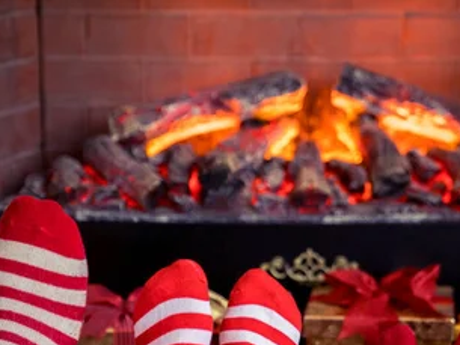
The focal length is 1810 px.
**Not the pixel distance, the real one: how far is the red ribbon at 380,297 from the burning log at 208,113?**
1.4 feet

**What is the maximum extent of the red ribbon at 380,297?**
0.5 feet

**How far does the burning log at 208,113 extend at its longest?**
0.9 feet

